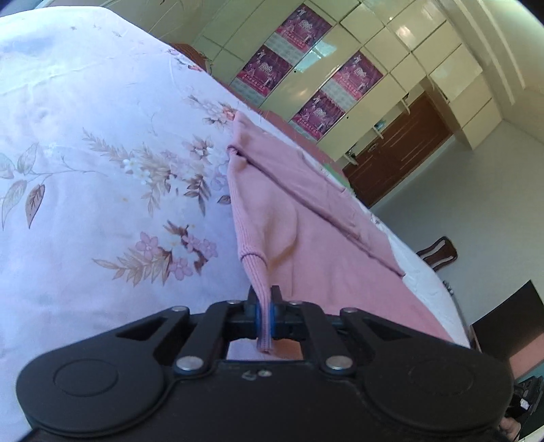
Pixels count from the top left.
### Which lies at the greater depth: the cream wardrobe at (391, 61) or the brown door at (401, 149)?
the brown door

### From where the camera is, is the spot at (356, 224) the more distant one compared to the floral bedsheet at (102, 170)? Answer yes or no.
yes

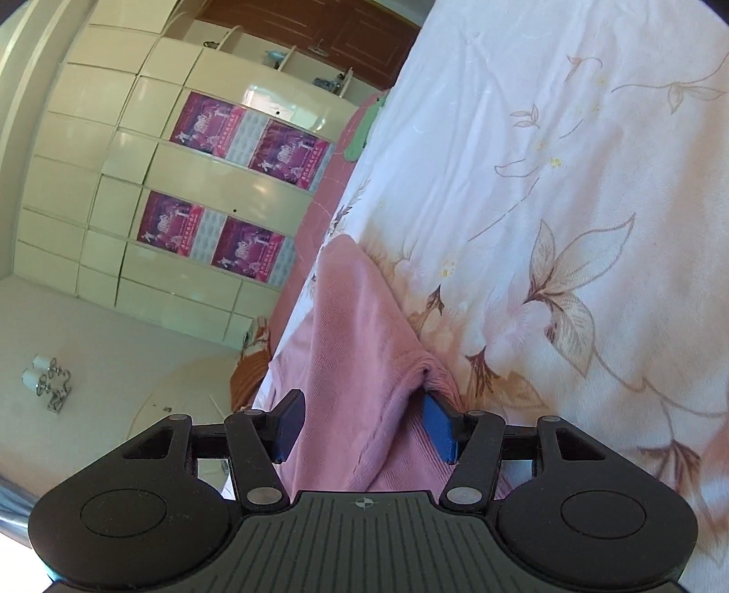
### Which lies at the greater depth: the spot at (209, 154) or the spot at (452, 35)?
the spot at (209, 154)

### From where the camera is, is the spot at (73, 357) the more distant one compared to the spot at (546, 345)? Answer yes or no.
yes

